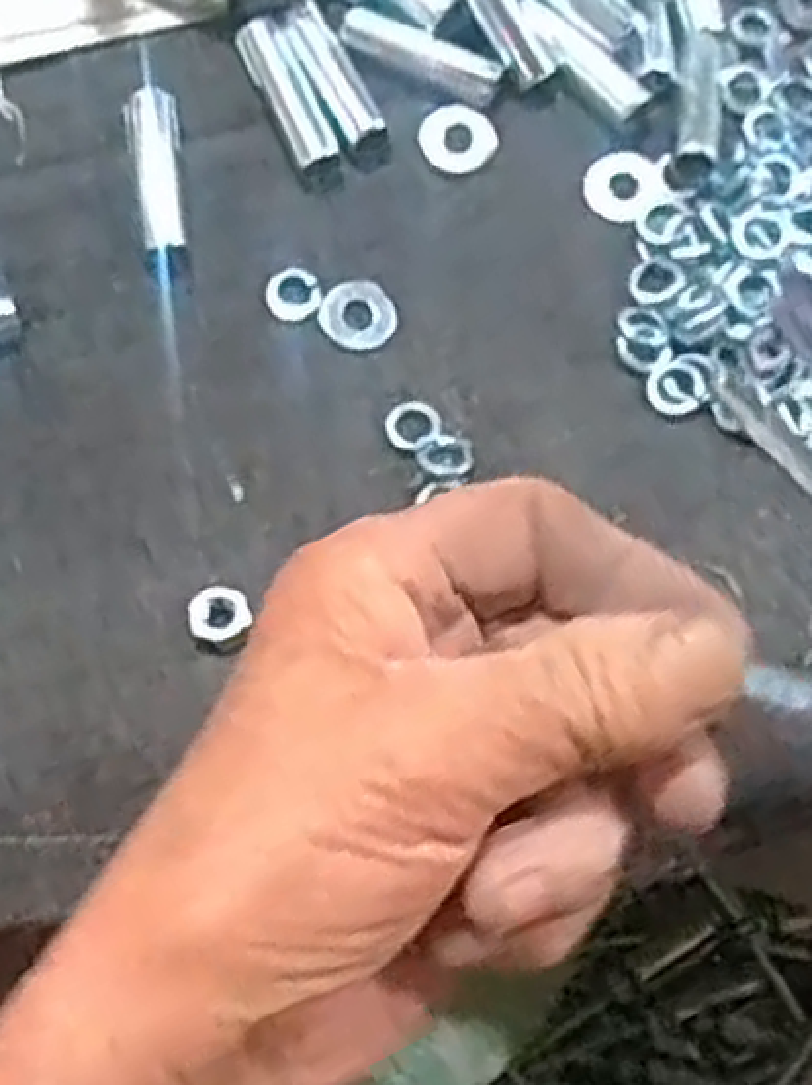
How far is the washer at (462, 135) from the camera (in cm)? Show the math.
Edges: (416, 141), (499, 141)
Real size ≈ 2.1 cm
Apparent size = 499 − 416 = 83 px
Focal length ≈ 1440 px
Depth = focal length × real size ÷ apparent size = 1440 × 2.1 ÷ 83 = 36.4 cm
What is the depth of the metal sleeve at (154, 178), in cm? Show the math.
Edges: (147, 84), (165, 251)
Real size ≈ 4.2 cm
Apparent size = √((165 − 147)² + (251 − 84)²) = 168 px
Depth = focal length × real size ÷ apparent size = 1440 × 4.2 ÷ 168 = 36.0 cm
